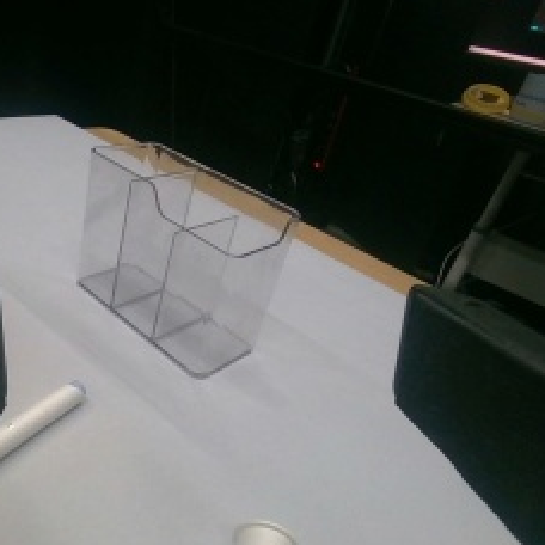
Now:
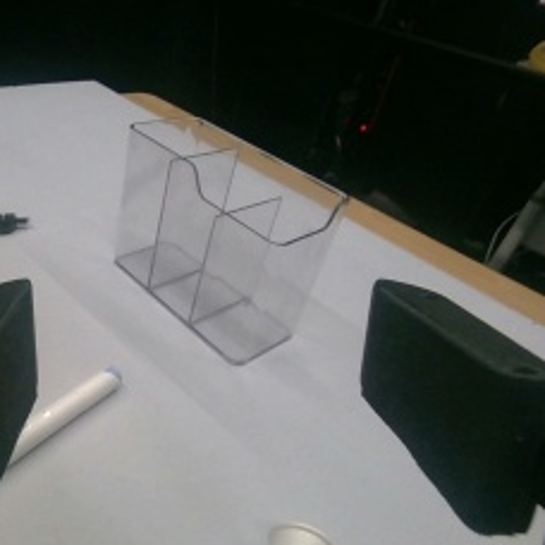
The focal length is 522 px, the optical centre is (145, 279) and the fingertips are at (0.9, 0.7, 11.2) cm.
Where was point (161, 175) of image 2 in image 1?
[122, 196]
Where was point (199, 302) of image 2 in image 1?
[161, 319]
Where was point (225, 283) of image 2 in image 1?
[186, 301]
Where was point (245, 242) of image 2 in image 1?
[203, 258]
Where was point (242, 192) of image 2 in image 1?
[201, 211]
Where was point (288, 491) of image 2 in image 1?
[252, 495]
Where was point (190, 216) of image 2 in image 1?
[150, 234]
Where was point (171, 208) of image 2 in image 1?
[132, 227]
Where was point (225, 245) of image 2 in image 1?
[185, 262]
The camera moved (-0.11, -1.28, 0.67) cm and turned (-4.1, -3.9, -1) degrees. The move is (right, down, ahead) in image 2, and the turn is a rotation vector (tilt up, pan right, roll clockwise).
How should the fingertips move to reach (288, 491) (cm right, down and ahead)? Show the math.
In image 1: (252, 495)
Lens distortion: small
Corrected for the turn = (252, 495) rotated by (4.1, 3.9, 1) degrees = (283, 458)
Parallax in y = 458 - 491 = -33 px
Pixels from centre = 458 - 279 = 179 px
Depth = (focal length * move down - pixels from centre * move ahead) / parallax = (522 * (-1.28) - 179 * 0.67) / (-33) = (-668.16 - 119.93) / (-33) = -788.09 / (-33) = 23.9 cm
Right of the camera = (x - centre x) * depth / focal length = (288 - 145) * 23.9 / 522 = 6.5 cm
Down from the camera = (y - centre y) * depth / focal length = (491 - 279) * 23.9 / 522 = 9.7 cm
From the fingertips = (right, down, depth) - fingertips = (6.5, 9.7, 23.9) - (0.9, 0.7, 11.2) = (5.6, 9.0, 12.7) cm
Between the fingers? no
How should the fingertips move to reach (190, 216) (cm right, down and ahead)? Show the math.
In image 1: (150, 234)
Lens distortion: small
Corrected for the turn = (150, 234) rotated by (4.1, 3.9, 1) degrees = (187, 196)
Parallax in y = 196 - 216 = -20 px
Pixels from centre = 196 - 279 = -83 px
Depth = (focal length * move down - pixels from centre * move ahead) / parallax = (522 * (-1.28) - (-83) * 0.67) / (-20) = (-668.16 - (-55.61)) / (-20) = -612.55 / (-20) = 30.6 cm
Right of the camera = (x - centre x) * depth / focal length = (190 - 145) * 30.6 / 522 = 2.6 cm
Down from the camera = (y - centre y) * depth / focal length = (216 - 279) * 30.6 / 522 = -3.7 cm
From the fingertips = (right, down, depth) - fingertips = (2.6, -3.7, 30.6) - (0.9, 0.7, 11.2) = (1.7, -4.4, 19.4) cm
Between the fingers? no
